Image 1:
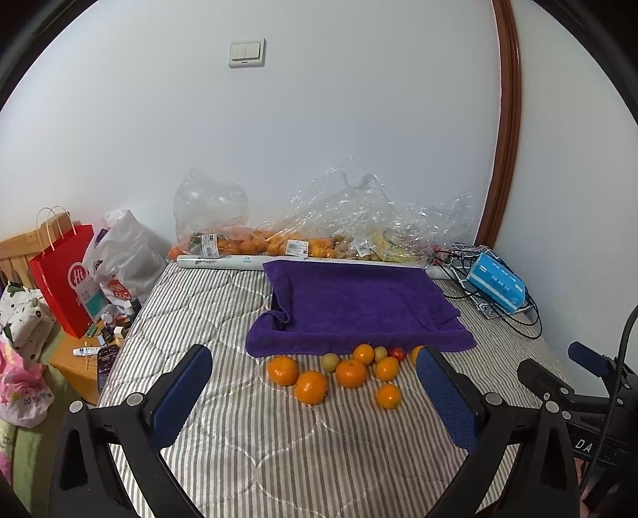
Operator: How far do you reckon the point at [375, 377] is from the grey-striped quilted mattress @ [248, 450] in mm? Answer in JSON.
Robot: {"estimate_mm": 203}
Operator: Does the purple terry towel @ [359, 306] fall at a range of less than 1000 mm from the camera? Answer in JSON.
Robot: {"estimate": true}
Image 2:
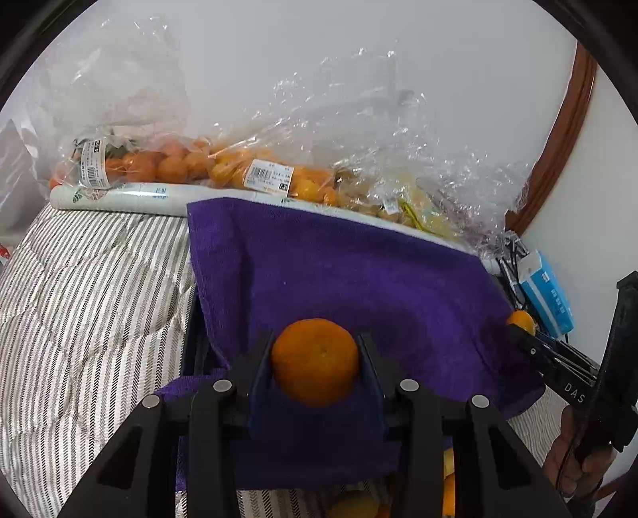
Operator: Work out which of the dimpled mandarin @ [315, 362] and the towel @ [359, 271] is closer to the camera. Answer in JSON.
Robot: {"estimate": "dimpled mandarin"}
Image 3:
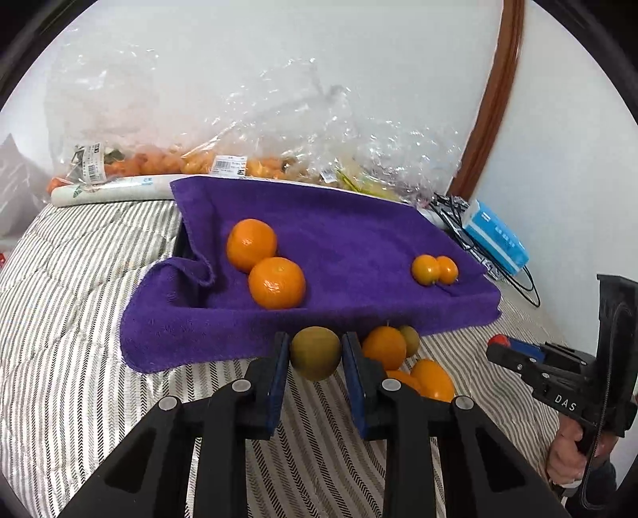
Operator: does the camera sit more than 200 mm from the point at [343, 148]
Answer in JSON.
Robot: {"estimate": true}
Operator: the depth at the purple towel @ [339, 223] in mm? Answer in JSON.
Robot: {"estimate_mm": 316}
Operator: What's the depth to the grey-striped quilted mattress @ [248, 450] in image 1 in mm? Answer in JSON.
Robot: {"estimate_mm": 223}
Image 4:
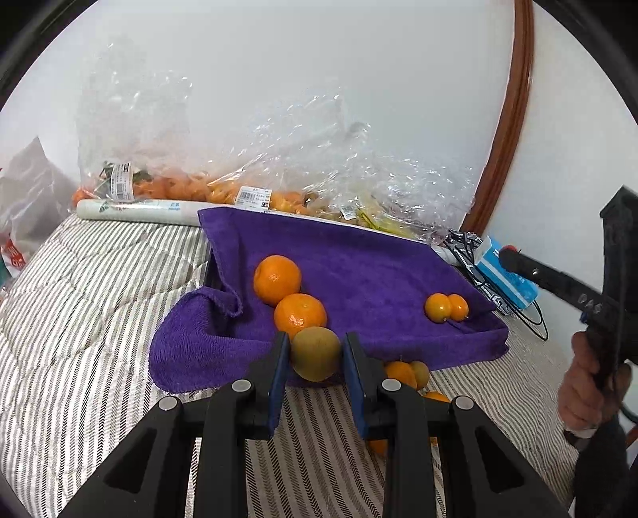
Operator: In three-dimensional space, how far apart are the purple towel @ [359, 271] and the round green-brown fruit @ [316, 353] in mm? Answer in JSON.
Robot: {"estimate_mm": 213}
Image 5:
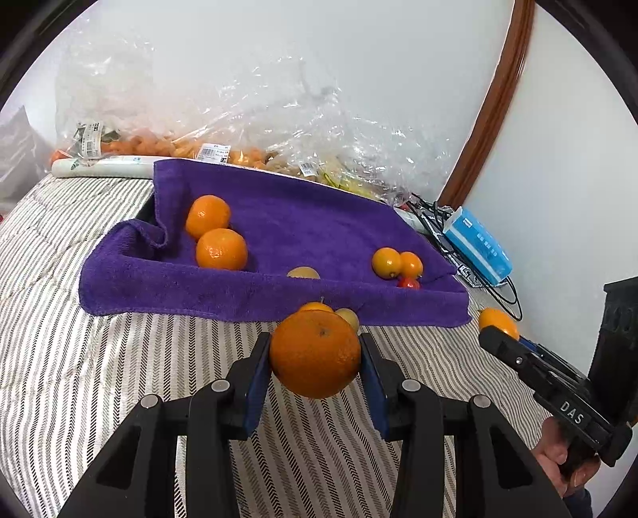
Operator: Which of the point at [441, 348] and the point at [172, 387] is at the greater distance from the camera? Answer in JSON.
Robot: {"estimate": "point at [441, 348]"}
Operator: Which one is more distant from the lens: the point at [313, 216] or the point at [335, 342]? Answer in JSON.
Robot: {"estimate": "point at [313, 216]"}
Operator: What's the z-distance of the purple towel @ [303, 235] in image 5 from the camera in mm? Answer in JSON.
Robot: {"estimate_mm": 274}
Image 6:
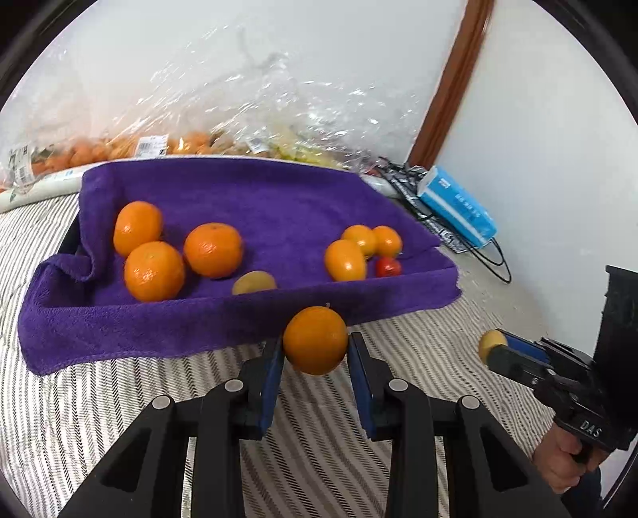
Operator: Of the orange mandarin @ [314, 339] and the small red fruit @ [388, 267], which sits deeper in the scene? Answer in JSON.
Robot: {"estimate": "small red fruit"}
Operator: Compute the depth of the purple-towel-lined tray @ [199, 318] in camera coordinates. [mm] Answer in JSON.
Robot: {"estimate_mm": 111}
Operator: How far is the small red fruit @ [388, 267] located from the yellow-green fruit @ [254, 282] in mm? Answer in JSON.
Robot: {"estimate_mm": 123}
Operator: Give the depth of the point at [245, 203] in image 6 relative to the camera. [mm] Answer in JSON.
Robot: {"estimate_mm": 245}
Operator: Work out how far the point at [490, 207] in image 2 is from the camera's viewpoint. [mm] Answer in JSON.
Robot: {"estimate_mm": 300}
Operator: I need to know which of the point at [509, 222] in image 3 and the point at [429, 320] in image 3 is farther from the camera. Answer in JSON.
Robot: {"estimate": "point at [509, 222] in image 3"}
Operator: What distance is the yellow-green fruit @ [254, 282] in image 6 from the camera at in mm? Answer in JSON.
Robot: {"estimate_mm": 143}
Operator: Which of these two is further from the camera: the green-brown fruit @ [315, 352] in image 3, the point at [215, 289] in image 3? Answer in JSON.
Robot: {"estimate": "point at [215, 289] in image 3"}
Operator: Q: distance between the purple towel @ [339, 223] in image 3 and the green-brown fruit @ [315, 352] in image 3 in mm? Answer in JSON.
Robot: {"estimate_mm": 231}
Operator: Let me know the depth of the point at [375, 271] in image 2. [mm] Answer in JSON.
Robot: {"estimate_mm": 244}
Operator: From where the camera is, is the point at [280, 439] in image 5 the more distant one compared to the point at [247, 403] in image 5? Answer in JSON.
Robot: {"estimate": true}
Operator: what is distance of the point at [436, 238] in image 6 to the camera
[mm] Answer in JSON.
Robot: {"estimate_mm": 238}
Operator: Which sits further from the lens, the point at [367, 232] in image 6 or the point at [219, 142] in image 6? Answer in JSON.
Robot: {"estimate": "point at [219, 142] in image 6"}
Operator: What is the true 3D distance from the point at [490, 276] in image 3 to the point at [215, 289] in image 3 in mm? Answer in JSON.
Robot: {"estimate_mm": 429}
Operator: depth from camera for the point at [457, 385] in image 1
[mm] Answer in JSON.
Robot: {"estimate_mm": 72}
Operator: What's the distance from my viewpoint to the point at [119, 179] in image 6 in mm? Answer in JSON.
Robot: {"estimate_mm": 178}
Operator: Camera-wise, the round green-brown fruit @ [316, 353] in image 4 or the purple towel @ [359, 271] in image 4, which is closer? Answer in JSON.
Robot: {"estimate": "round green-brown fruit"}
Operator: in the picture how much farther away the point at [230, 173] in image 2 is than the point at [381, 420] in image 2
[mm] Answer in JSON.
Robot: {"estimate_mm": 199}
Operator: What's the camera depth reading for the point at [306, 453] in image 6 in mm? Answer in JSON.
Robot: {"estimate_mm": 104}
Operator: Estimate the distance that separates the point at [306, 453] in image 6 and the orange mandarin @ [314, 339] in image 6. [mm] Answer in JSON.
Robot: {"estimate_mm": 65}
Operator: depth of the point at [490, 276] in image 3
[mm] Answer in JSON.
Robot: {"estimate_mm": 357}
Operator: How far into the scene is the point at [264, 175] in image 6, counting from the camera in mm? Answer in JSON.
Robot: {"estimate_mm": 274}
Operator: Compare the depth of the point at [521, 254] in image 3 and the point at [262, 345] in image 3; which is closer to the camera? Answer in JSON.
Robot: {"estimate": "point at [262, 345] in image 3"}
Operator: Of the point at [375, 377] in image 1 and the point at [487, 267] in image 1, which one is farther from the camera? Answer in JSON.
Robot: {"estimate": "point at [487, 267] in image 1"}
